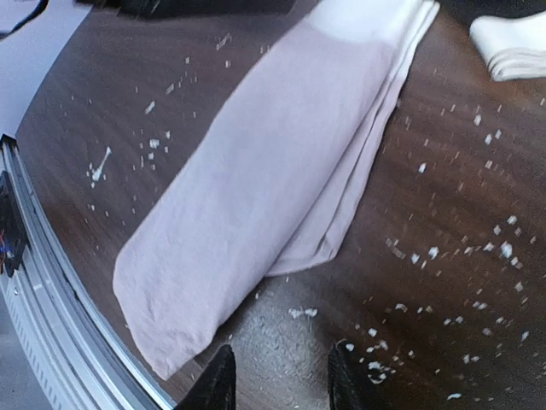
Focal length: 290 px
what's the side-to-side gap from the fingers to the cloth at <260, 204>
(Unit: centimetres) Number only. Use signs: + is left.
Answer: +1.0
In the eye-in-hand camera, how far vertically is the cloth at <260, 204> from the gripper's approach line? (Unit: centimetres) Number only. Positive means down.
Answer: -2.5
How far in the gripper's pointing direction does the cloth at <260, 204> lie beyond the fingertips? (Unit: centimetres) Number only.
Answer: 7.8
